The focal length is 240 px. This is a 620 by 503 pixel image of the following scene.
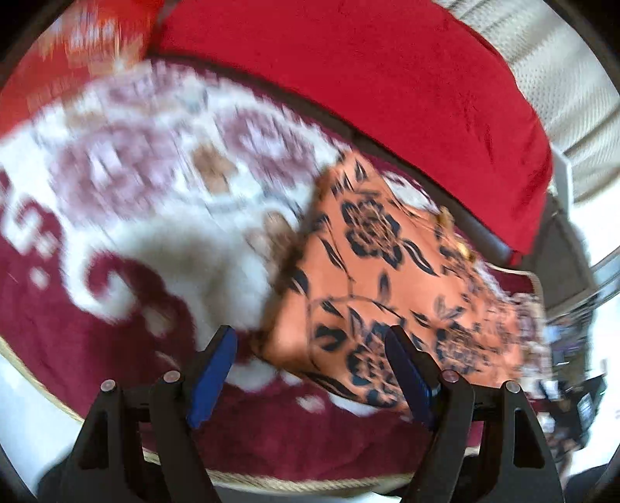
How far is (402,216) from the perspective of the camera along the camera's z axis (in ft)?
0.787

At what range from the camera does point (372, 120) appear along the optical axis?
40.5cm

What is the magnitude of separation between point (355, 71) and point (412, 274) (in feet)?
1.378

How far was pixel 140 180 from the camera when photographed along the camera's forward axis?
0.460 ft

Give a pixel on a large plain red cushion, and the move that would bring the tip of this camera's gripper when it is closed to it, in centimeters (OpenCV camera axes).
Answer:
(387, 96), offset (16.1, -38.1, 25.4)

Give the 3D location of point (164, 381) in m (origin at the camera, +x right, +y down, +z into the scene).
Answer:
(-0.052, 0.042, 0.065)

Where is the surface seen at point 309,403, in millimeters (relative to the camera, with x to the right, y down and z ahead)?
(0, 100, 149)

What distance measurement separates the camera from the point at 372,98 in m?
0.384

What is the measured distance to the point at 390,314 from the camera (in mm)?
185

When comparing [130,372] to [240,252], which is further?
[240,252]

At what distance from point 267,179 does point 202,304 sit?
0.452 feet

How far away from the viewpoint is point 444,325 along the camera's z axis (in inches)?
8.27

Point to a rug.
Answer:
(78, 309)

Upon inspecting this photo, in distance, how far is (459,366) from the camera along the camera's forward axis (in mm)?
197

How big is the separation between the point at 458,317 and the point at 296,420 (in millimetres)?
204

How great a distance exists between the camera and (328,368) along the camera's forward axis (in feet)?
0.454

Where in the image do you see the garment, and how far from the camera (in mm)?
[387,271], 203 mm

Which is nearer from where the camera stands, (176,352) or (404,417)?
(176,352)

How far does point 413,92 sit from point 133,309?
1.919 feet

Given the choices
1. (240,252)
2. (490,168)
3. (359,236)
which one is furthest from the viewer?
(490,168)
